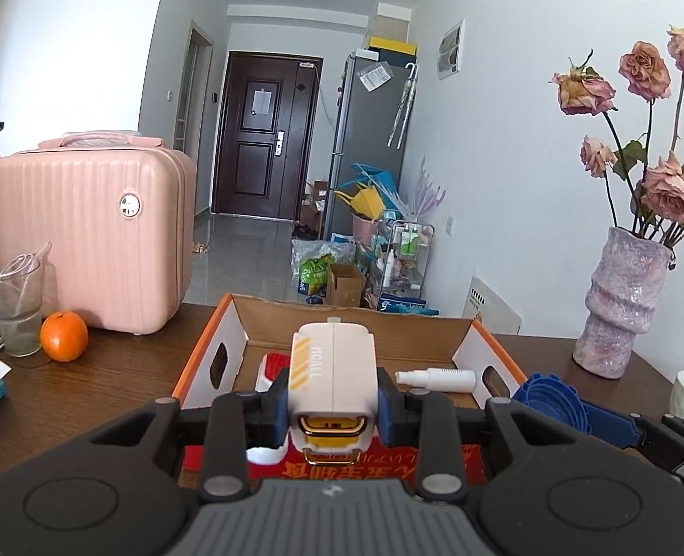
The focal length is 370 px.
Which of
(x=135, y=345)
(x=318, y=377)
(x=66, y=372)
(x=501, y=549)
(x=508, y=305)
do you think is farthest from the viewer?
(x=508, y=305)

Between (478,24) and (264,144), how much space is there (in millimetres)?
3263

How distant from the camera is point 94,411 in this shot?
11.56 inches

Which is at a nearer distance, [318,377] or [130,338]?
[318,377]

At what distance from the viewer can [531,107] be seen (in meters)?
1.127

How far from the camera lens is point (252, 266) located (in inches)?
119.08

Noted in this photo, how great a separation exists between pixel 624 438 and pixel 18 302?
58.6 centimetres

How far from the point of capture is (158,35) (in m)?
2.066

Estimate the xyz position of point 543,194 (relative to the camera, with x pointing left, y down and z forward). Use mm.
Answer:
(-654, -272, 1070)

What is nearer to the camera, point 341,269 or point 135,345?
point 135,345

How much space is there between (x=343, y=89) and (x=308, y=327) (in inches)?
117.55

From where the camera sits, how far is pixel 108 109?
2.088 m

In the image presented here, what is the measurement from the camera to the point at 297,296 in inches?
101.43

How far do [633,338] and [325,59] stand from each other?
14.734 ft

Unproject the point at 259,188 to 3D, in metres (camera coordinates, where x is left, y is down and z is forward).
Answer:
(1.022, -1.116, 4.508)

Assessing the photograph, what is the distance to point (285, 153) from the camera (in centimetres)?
438.7

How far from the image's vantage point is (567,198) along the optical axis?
3.099 feet

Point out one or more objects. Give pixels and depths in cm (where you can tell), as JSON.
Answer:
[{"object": "white spray bottle", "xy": [436, 377], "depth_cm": 42.0}, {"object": "wooden table", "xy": [111, 386], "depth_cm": 33.5}, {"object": "glass", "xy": [16, 301]}, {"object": "red cardboard box", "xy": [236, 326], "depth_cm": 43.6}, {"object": "white charger block", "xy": [332, 376], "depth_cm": 12.7}, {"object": "pink suitcase", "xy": [86, 231], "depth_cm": 36.5}]
